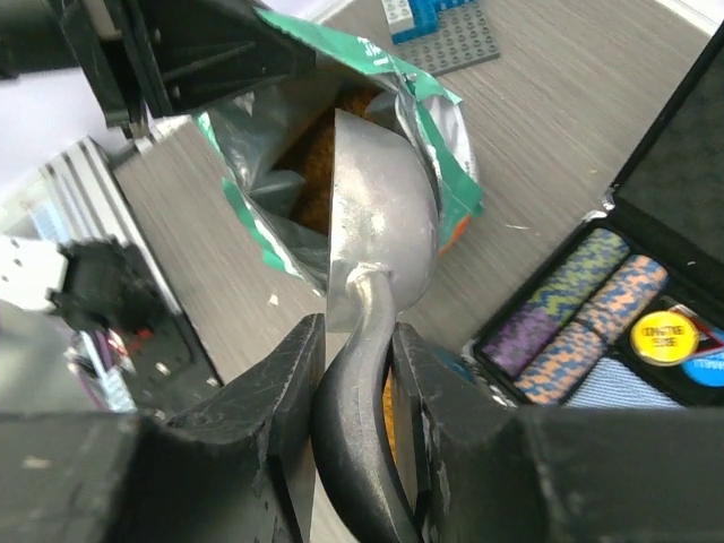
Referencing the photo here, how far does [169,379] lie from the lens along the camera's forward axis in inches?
22.61

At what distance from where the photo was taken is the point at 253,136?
0.27 metres

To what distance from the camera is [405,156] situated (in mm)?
179

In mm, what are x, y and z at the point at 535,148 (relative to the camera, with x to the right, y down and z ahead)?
(205, -145, 576)

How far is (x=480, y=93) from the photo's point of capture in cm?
61.8

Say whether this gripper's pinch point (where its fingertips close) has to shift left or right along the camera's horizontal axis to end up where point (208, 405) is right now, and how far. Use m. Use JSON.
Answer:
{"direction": "left", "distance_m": 0.024}

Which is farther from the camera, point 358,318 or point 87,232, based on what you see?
point 87,232

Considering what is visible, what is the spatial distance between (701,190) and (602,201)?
0.11m

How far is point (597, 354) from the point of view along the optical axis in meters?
0.45

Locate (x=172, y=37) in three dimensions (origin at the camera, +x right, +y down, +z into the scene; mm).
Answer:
(-84, -103, 215)

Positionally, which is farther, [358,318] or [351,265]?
[351,265]

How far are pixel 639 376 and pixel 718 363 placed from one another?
0.07m

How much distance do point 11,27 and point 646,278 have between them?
493 mm

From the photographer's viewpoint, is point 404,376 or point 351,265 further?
point 351,265

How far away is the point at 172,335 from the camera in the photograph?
588mm

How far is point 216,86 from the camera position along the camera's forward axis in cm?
23.8

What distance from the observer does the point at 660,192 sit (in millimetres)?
460

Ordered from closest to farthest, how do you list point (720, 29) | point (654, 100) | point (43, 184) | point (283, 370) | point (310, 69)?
point (283, 370)
point (310, 69)
point (720, 29)
point (654, 100)
point (43, 184)

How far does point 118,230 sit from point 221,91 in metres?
0.51

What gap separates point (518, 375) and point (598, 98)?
1.154 ft

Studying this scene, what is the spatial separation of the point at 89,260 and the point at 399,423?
0.48 m

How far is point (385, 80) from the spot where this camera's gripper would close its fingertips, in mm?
124

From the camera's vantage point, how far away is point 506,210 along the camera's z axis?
55.9 centimetres

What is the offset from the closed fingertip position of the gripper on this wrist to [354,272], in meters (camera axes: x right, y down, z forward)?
(0.000, -0.017, 0.009)

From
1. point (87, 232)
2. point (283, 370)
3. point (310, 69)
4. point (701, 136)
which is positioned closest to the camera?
point (283, 370)

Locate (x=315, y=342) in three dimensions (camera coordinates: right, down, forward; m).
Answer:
(-0.012, 0.018, 0.123)

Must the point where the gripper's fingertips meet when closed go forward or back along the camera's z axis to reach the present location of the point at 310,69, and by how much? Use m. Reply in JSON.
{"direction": "forward", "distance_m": 0.102}
